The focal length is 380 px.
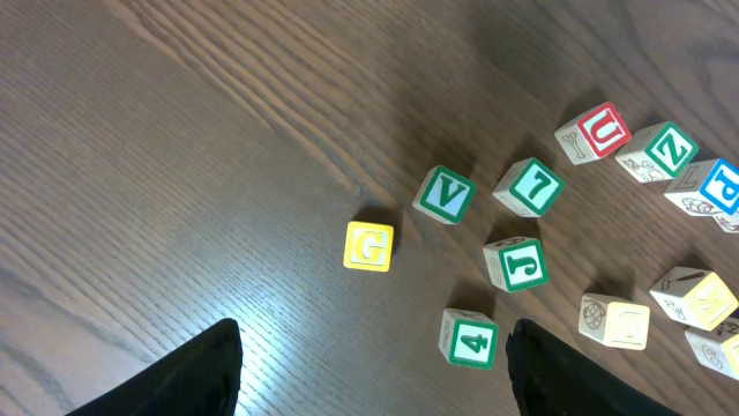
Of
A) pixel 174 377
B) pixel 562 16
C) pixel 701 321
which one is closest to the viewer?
pixel 174 377

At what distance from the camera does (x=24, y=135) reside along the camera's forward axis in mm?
267

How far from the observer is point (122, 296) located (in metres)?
0.267

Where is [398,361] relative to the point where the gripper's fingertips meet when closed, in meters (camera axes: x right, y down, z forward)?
(0.021, 0.078, 0.179)

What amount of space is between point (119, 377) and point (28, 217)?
131mm

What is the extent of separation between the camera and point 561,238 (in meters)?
0.283

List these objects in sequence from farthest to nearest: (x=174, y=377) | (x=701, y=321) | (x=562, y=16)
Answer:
(x=562, y=16) → (x=701, y=321) → (x=174, y=377)

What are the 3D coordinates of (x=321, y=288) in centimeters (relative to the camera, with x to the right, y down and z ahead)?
(-3.7, 5.8, 27.4)

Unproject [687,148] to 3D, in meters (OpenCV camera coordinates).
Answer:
(0.219, -0.042, 0.258)

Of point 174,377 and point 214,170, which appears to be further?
point 214,170

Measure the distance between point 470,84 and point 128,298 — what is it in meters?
0.296

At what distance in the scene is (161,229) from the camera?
0.269 meters

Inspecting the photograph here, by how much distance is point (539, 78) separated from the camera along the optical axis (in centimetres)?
28.6

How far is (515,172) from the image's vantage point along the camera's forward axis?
261 millimetres

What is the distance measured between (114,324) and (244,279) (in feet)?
0.319

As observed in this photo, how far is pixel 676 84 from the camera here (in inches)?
11.46

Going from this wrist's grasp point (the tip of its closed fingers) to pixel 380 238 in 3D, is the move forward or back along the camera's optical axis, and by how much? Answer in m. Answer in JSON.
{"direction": "forward", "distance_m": 0.151}

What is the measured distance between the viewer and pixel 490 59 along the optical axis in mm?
285

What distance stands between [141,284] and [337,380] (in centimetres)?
15.8

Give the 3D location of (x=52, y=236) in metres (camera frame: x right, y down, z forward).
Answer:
(-0.229, 0.020, 0.265)

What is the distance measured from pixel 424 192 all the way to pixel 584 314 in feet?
0.504

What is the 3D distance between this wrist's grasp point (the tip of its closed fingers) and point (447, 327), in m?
0.181

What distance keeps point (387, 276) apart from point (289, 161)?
11.1cm

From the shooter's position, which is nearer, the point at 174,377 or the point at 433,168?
the point at 174,377

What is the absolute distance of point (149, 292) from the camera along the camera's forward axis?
268mm

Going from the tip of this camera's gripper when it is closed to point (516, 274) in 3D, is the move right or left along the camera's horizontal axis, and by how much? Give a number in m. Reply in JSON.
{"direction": "right", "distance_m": 0.097}
